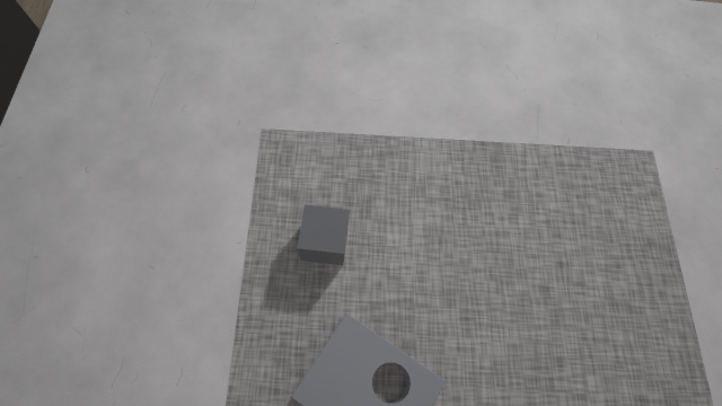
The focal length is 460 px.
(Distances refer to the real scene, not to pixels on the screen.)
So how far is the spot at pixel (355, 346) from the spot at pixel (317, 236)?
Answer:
3.1 in
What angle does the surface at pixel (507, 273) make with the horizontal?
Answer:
0°
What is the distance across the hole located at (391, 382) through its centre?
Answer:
1.0 in
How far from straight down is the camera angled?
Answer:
22°
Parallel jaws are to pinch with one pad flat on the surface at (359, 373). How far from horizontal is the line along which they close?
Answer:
90°
